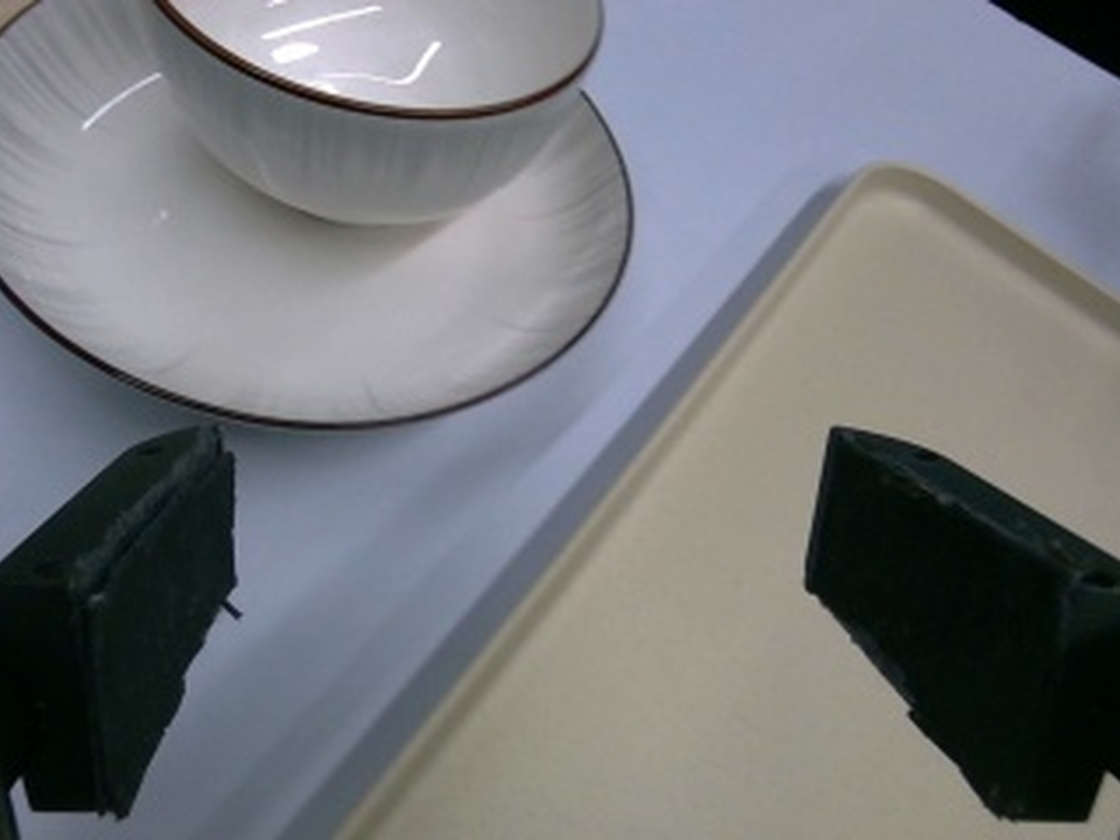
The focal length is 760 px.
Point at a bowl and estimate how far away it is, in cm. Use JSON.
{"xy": [376, 106], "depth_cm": 15.5}
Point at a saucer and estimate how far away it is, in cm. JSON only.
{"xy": [288, 320], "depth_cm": 20.6}
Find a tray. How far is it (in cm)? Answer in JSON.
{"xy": [670, 708], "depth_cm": 18.1}
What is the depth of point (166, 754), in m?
0.156
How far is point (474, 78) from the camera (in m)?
0.224
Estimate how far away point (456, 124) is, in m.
0.161
